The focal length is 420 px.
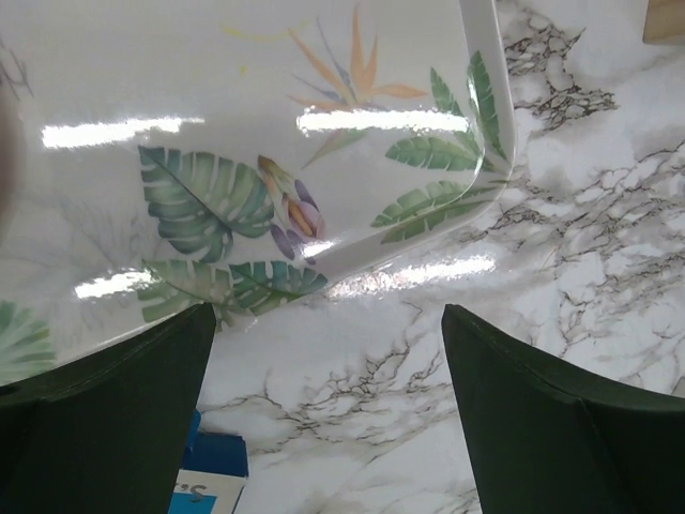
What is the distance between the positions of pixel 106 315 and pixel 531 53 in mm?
282

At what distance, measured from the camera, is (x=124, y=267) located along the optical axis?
0.669 feet

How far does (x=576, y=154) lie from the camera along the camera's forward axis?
0.28 metres

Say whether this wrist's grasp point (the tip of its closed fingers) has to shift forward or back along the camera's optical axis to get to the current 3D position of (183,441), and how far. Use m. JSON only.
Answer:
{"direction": "back", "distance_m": 0.025}

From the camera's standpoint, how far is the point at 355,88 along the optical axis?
0.717ft

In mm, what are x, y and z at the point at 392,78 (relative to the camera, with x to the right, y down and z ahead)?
(25, -98, 224)

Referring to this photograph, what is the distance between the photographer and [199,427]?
0.24 m

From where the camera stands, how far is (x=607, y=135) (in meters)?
0.28

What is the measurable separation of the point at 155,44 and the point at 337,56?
8.5cm

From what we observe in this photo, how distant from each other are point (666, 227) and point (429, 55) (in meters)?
0.24

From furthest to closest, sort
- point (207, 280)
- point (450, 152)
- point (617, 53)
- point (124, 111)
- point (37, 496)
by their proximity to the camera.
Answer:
point (617, 53)
point (450, 152)
point (207, 280)
point (124, 111)
point (37, 496)

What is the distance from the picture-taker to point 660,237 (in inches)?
12.76

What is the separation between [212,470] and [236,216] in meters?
0.13

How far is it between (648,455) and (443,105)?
217 mm

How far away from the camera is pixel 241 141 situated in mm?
206

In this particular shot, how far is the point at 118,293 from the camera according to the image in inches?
8.12

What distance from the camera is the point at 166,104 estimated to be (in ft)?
0.63

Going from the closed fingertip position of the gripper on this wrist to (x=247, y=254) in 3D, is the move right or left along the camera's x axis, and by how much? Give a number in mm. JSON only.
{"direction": "left", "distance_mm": 45}

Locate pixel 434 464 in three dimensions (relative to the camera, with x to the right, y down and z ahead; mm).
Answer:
(65, 149, 308)

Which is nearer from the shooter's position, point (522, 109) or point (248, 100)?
point (248, 100)

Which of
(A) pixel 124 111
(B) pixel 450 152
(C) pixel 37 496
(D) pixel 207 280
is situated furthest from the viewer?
(B) pixel 450 152

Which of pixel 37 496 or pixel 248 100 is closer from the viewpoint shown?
pixel 37 496

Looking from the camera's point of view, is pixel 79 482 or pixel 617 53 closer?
pixel 79 482

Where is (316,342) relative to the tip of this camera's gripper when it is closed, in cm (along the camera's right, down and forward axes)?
(-1.1, 3.0, 10.5)

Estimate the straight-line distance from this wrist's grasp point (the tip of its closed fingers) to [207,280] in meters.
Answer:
0.10

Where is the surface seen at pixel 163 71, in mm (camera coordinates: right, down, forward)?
(-82, -86, 188)

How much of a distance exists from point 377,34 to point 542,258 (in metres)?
0.18
